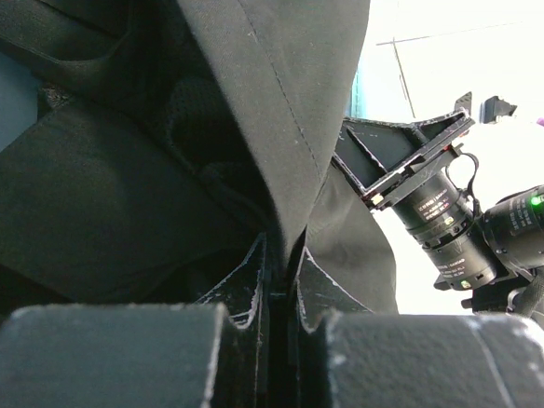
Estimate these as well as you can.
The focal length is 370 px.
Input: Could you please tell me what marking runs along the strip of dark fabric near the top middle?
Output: A line of stitching runs along it.
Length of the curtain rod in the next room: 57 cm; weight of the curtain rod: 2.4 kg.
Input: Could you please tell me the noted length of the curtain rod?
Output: The curtain rod's noted length is 57 cm.
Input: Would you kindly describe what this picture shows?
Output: A gripper's two jaws are holding a fold of dark fabric, with a black robotic arm or gripper on the right over a bright white surface.
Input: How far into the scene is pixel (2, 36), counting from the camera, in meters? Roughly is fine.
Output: 0.14 m
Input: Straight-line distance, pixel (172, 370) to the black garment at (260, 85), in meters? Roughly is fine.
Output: 0.10 m
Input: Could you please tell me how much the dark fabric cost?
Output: Sorry, I can't tell from a photo.
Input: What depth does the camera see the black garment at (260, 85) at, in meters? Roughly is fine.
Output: 0.12 m
